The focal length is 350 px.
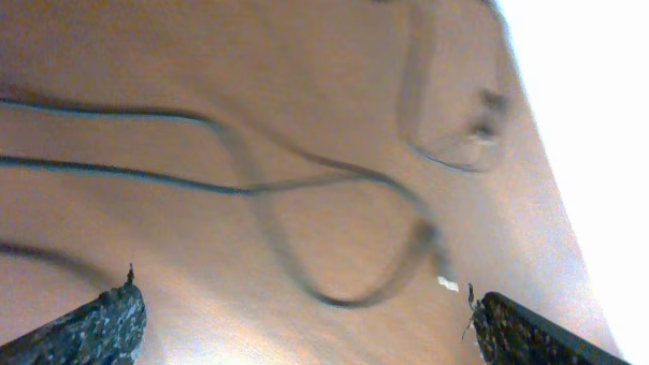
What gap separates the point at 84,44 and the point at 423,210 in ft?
0.99

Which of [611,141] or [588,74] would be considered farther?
[611,141]

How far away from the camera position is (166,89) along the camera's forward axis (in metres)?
0.21

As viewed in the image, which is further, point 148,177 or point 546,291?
point 546,291

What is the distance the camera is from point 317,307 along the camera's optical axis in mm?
290

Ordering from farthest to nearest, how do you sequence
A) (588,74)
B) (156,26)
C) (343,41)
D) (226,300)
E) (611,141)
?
(611,141) → (588,74) → (343,41) → (226,300) → (156,26)

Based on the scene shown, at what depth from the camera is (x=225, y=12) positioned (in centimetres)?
22.3

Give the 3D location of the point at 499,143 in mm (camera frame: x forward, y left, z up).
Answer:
(413, -205, 46)

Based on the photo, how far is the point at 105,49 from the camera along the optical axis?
189 millimetres

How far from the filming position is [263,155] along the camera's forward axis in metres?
0.25

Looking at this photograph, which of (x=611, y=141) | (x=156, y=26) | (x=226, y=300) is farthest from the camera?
(x=611, y=141)

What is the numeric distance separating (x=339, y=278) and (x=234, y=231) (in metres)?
0.11

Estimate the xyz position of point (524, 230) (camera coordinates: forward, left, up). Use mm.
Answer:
(470, -268, -64)

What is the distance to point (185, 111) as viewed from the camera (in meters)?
0.22

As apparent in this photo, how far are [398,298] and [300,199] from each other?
0.511 feet

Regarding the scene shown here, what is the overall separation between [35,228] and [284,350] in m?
0.19

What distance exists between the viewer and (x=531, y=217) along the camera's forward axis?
0.47 metres

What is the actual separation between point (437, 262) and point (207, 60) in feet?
0.97

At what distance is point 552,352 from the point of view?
6.9 cm

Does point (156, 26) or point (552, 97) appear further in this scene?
point (552, 97)

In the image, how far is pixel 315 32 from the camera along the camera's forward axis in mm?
261

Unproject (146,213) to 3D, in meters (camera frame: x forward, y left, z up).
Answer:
(0.210, 0.109, -0.019)

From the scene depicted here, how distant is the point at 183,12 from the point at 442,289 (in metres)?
0.35
